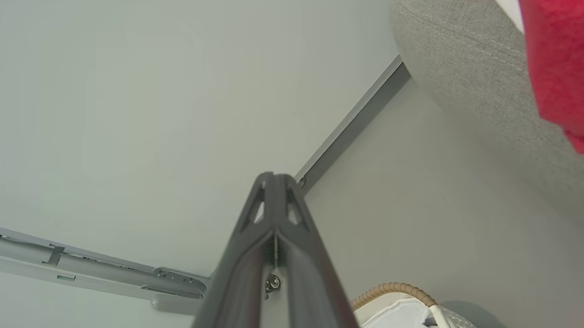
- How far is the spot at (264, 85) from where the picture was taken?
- 24.7 inches
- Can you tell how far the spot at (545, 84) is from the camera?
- 5.5 inches
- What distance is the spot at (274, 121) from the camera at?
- 26.8 inches
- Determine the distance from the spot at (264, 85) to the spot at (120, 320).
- 23.3 inches
